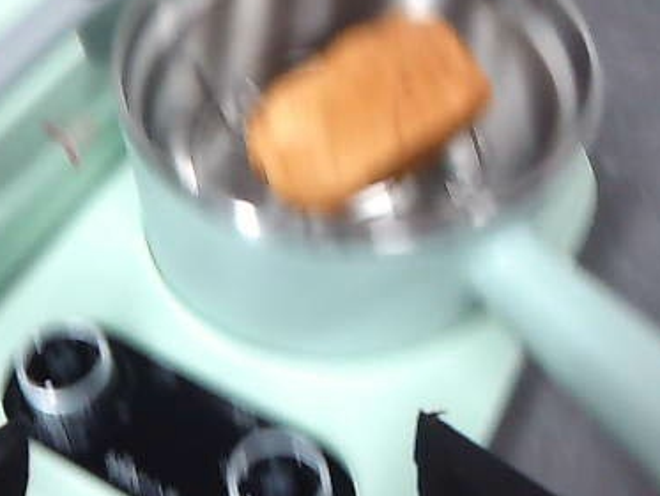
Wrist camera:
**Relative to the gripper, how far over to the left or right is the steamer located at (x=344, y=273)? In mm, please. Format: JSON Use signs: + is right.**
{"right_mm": 37}

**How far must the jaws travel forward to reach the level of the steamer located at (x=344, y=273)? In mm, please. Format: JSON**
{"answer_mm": 117}

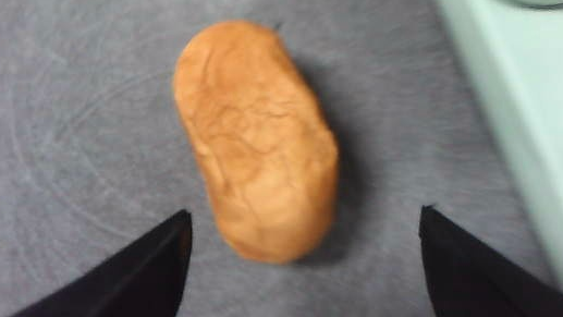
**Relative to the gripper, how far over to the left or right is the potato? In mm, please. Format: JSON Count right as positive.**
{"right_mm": -18}

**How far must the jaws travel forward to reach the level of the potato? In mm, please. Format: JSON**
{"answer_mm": 46}

